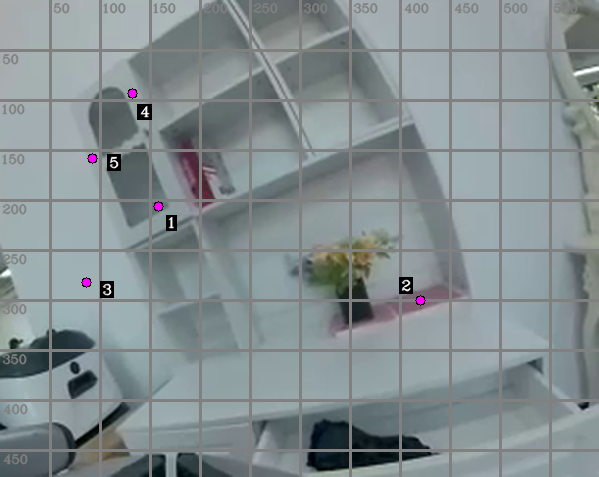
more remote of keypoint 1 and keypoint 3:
keypoint 3
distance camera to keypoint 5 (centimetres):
95
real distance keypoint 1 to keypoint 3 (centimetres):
70
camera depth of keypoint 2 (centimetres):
100
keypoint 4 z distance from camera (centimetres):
93
